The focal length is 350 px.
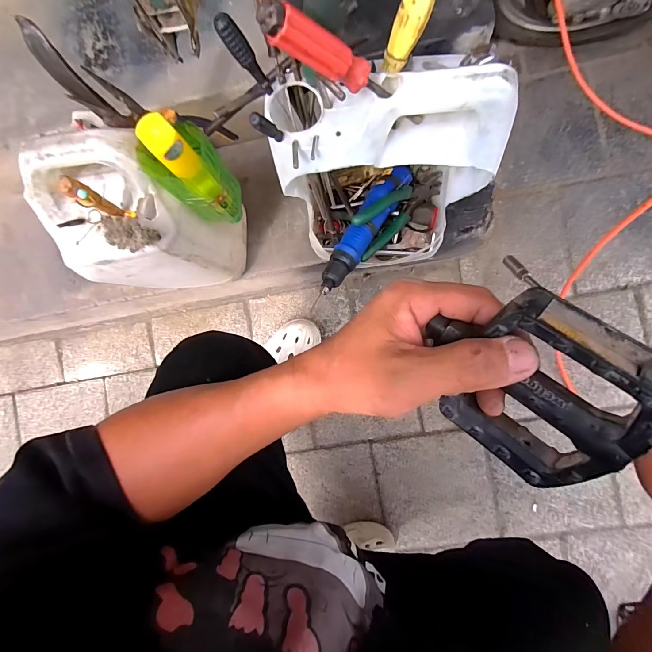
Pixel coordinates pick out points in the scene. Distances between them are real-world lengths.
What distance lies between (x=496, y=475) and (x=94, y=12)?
1.139 metres

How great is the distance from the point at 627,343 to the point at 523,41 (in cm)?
92.0

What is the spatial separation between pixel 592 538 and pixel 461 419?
0.819 meters

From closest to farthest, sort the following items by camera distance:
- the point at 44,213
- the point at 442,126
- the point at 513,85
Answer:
the point at 513,85 < the point at 442,126 < the point at 44,213

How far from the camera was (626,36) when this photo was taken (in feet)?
2.475

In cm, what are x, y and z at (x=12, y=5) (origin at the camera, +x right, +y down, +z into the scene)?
(-50.4, -51.4, 56.7)

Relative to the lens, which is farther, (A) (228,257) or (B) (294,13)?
(A) (228,257)

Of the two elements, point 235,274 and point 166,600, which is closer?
point 166,600

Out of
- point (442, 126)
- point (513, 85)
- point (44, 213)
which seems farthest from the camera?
point (44, 213)

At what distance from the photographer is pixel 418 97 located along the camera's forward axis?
309 millimetres

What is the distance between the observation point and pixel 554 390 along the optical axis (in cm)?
18.4

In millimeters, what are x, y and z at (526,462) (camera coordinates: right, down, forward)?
(115, 79, 203)

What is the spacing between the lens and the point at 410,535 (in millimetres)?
796

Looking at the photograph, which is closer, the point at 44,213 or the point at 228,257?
the point at 44,213

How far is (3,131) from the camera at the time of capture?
0.591 m

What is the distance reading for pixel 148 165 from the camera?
14.05 inches

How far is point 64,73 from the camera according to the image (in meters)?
0.347

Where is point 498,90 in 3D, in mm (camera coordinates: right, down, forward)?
(146, -200, 300)

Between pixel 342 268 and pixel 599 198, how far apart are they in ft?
2.147

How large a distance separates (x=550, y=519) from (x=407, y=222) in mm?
712

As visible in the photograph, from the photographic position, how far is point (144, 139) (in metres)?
0.325

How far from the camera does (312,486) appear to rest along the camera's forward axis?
0.819 metres

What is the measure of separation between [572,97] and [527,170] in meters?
0.190
